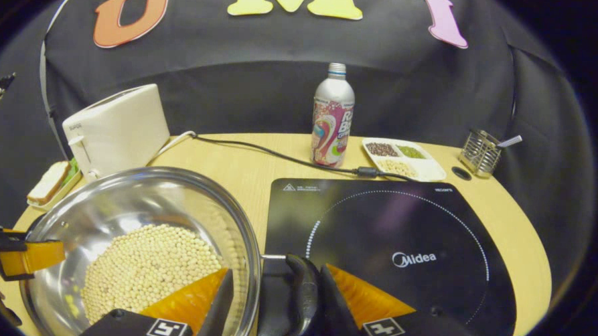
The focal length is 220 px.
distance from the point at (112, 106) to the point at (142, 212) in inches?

8.2 in

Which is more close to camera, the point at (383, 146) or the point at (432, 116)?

the point at (383, 146)

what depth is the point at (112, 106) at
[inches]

9.2 in

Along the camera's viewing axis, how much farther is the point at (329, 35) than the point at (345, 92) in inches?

6.3 in

